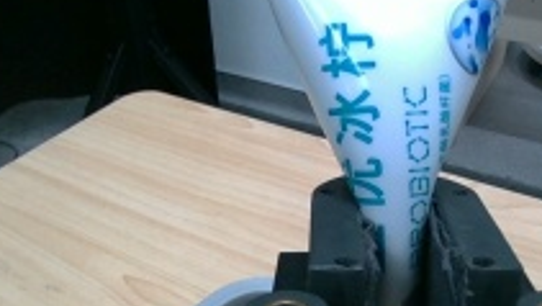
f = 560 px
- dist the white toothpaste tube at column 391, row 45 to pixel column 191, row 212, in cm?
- roughly 30.7 cm
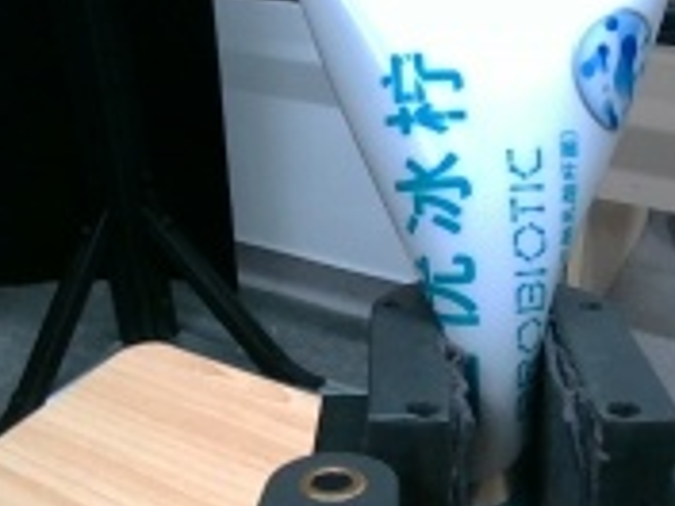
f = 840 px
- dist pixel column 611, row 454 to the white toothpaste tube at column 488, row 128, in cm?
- roughly 3.4 cm
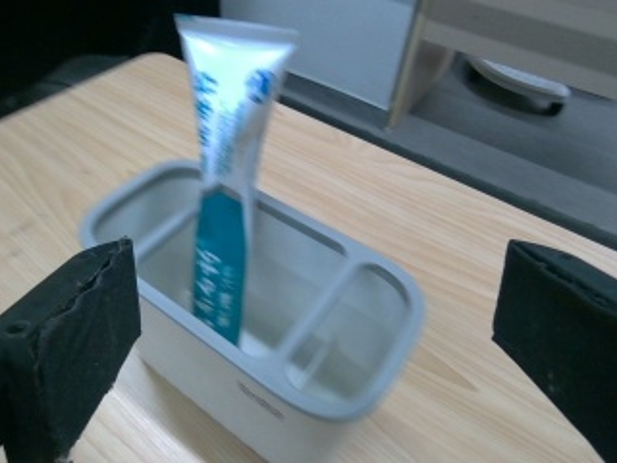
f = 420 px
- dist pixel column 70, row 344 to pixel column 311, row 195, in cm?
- roughly 32.1 cm
